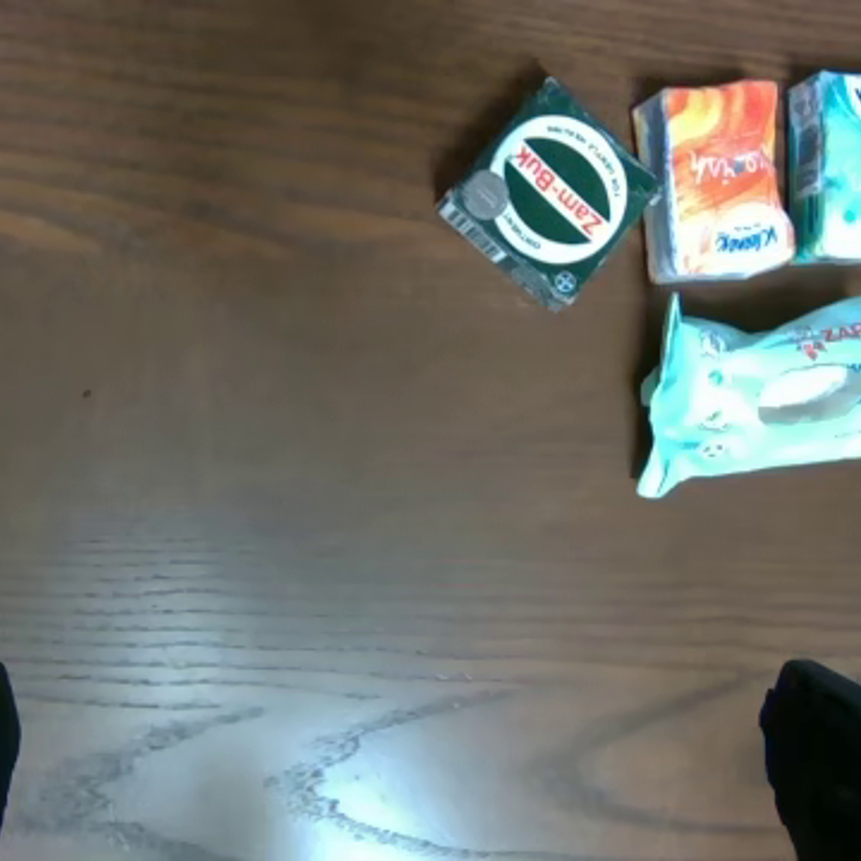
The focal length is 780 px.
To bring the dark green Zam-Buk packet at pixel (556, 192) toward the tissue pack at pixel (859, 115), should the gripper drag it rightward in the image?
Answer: Yes.
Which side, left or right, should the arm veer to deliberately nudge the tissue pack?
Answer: Right.
